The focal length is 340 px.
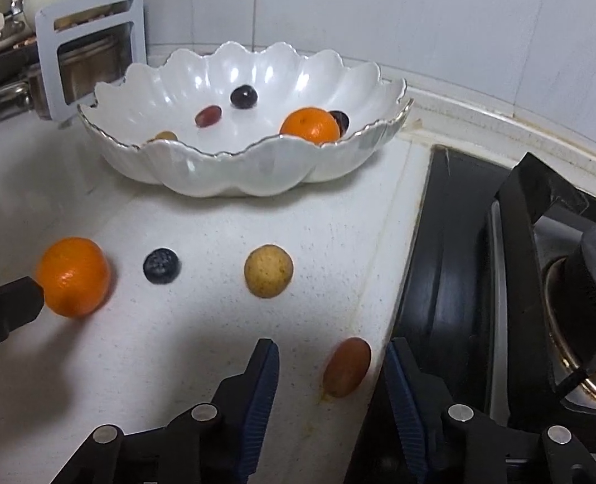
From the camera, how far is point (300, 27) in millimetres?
370

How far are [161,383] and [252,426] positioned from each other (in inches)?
3.47

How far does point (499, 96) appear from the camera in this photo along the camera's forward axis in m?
0.32

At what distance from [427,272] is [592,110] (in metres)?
0.32

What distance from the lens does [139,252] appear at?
0.21 m

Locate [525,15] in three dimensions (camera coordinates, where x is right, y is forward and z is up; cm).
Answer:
(23.5, 24.9, 24.9)

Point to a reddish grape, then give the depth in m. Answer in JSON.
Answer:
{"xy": [347, 368], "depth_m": 0.142}

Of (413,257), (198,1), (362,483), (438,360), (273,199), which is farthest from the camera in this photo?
(198,1)

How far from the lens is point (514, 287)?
0.15m

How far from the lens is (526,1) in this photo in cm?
23.7

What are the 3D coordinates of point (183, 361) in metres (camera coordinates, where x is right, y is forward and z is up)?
(-0.057, 0.154, -0.057)

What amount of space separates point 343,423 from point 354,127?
0.854 feet

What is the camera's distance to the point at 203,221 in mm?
230

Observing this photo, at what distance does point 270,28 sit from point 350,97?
162mm

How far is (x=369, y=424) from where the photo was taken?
5.15 inches

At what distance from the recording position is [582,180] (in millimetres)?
310

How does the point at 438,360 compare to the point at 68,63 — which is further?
the point at 68,63

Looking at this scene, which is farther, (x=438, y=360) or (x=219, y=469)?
(x=438, y=360)
